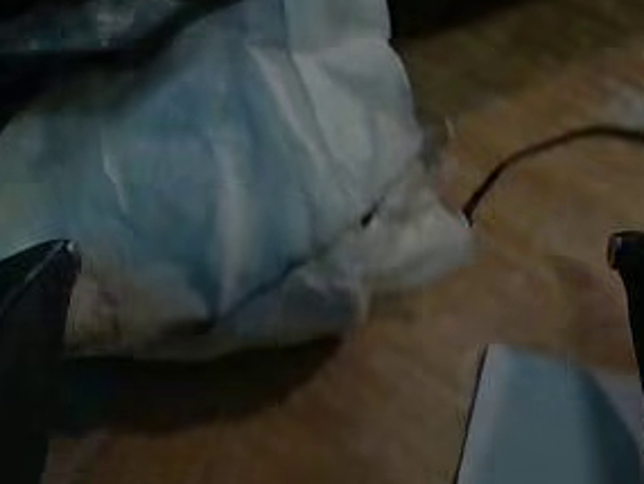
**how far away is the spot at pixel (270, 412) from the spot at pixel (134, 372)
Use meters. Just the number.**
0.021

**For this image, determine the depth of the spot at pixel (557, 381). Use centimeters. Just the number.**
13.7

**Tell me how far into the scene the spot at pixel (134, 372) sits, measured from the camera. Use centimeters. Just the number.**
13.7

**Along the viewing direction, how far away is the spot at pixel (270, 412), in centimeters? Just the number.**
13.4

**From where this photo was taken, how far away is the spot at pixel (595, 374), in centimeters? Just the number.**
13.7

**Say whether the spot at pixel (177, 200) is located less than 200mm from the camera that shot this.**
yep

